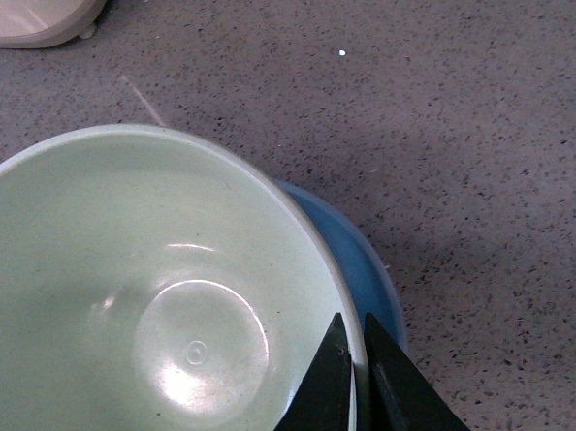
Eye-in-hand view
> To centre the green bowl located at x=173, y=292 in a zoomed-in view, which direction should the image itself be dragged, left or right?
right
> Suppose the photo fades out column by column, beginning on the left. Is the green bowl located at x=173, y=292 gone before the middle of the picture?
yes
